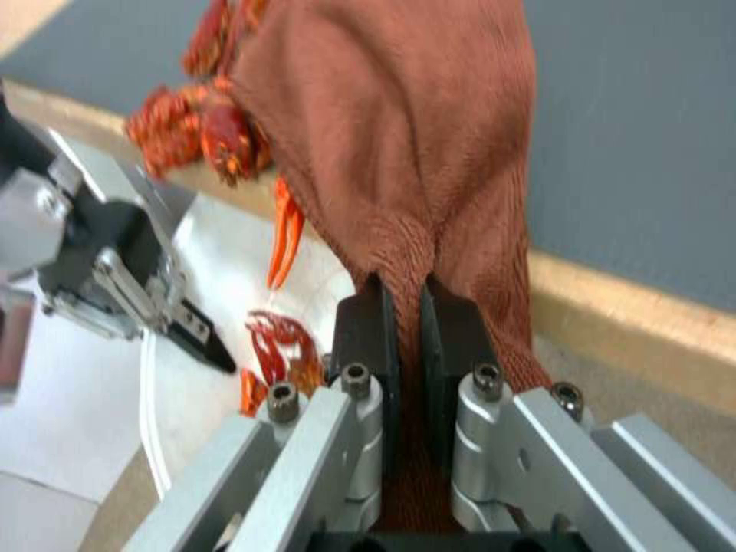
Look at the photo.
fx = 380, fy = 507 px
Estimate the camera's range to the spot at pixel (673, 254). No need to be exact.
4 in
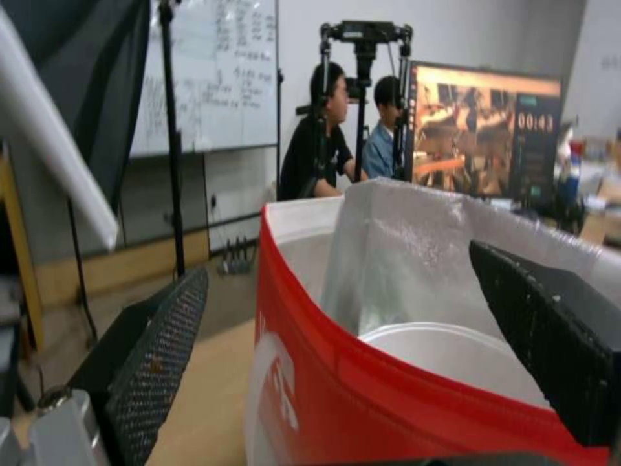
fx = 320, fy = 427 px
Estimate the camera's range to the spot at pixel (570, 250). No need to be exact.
11 in
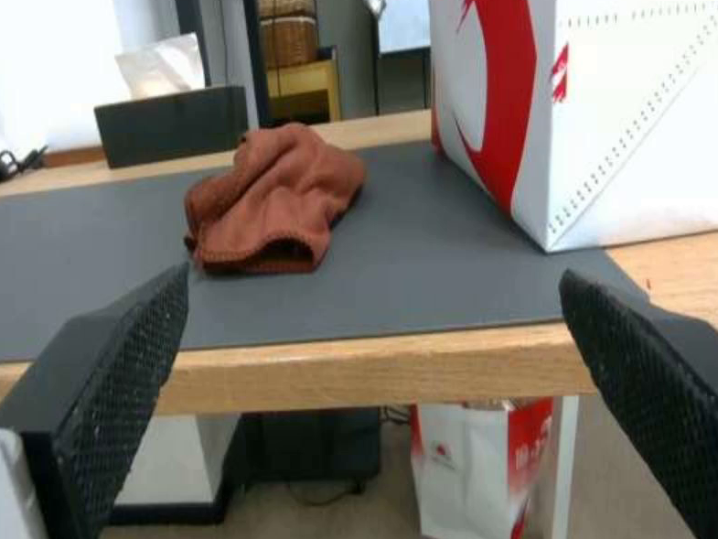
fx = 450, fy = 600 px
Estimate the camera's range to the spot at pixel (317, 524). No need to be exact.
43 in
